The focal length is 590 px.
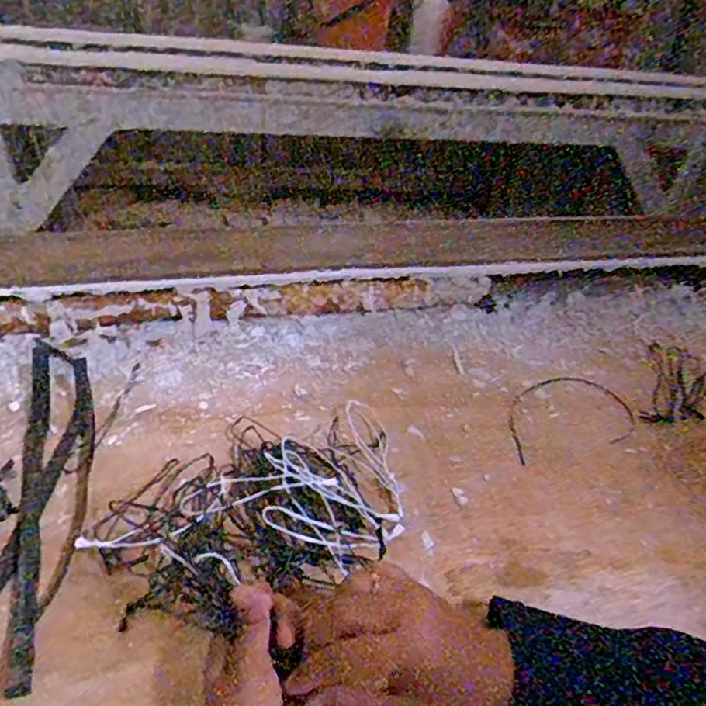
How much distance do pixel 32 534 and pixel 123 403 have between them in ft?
0.475

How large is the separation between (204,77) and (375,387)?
3.415 feet

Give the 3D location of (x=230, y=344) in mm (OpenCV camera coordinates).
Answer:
(-132, -10, 637)

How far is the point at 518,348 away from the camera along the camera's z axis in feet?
2.213

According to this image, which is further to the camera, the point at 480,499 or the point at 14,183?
the point at 14,183

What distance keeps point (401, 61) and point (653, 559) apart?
1390 millimetres

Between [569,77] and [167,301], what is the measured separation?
5.147ft

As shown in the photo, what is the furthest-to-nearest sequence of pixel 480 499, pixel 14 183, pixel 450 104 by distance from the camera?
1. pixel 450 104
2. pixel 14 183
3. pixel 480 499

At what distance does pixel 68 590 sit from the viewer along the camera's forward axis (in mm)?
409

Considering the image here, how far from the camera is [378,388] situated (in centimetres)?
60.2

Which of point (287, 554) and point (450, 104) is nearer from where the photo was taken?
point (287, 554)

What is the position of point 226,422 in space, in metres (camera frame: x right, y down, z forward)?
(-0.117, 0.065, 0.548)

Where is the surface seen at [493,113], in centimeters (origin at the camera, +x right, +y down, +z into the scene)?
(36.3, -61.6, 151.6)

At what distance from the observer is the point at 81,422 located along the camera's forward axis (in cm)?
52.2

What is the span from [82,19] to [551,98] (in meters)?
1.567

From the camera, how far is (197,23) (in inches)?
81.07

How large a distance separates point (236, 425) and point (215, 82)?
1069mm

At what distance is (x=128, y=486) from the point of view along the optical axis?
1.576 feet

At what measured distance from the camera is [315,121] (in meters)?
1.461

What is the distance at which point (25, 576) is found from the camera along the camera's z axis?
41.4 centimetres

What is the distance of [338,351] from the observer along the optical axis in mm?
645

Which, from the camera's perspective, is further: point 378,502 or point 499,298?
point 499,298

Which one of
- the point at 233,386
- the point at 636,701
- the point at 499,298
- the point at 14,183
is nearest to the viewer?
the point at 636,701
